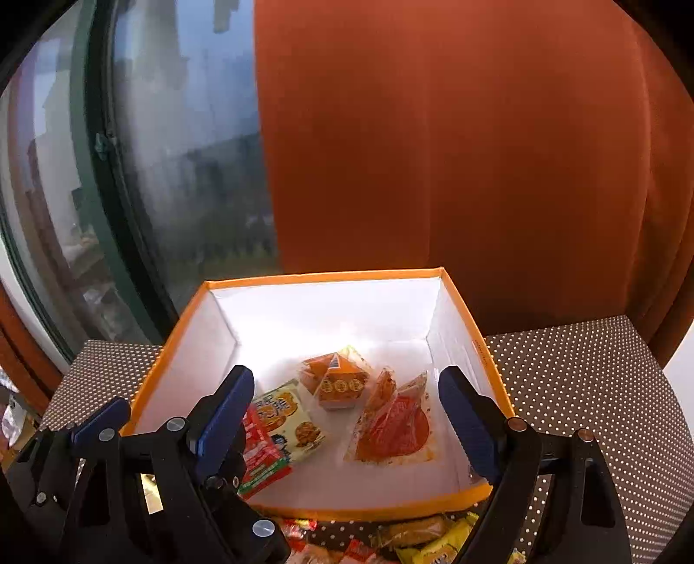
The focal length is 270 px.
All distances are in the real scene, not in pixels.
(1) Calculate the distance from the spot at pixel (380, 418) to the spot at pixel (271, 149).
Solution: Best guess: 10.9in.
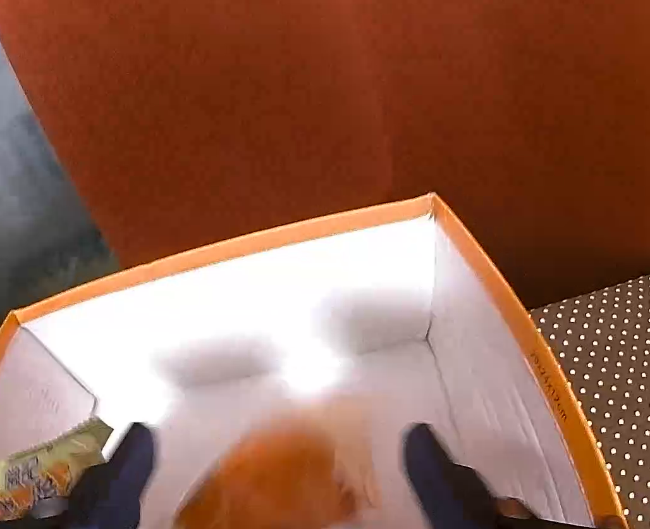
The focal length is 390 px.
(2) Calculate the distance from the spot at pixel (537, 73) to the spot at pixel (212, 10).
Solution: Best guess: 6.7in.
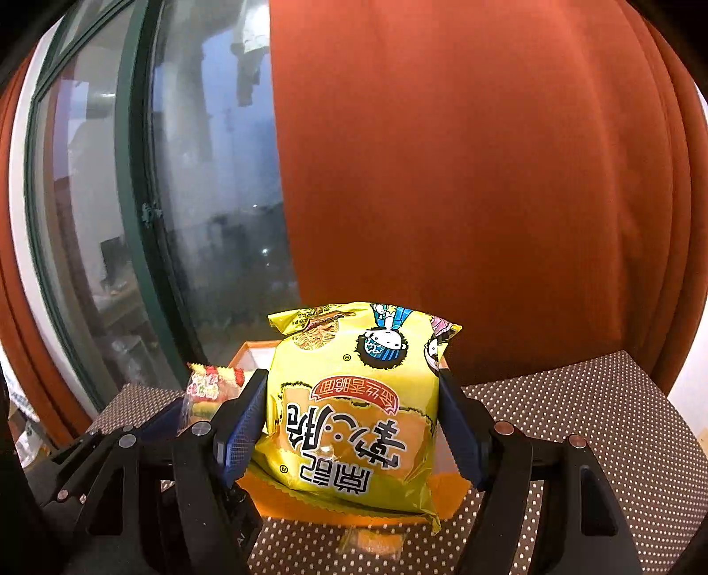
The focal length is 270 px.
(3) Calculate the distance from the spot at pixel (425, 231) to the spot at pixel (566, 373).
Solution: Best guess: 14.9in.
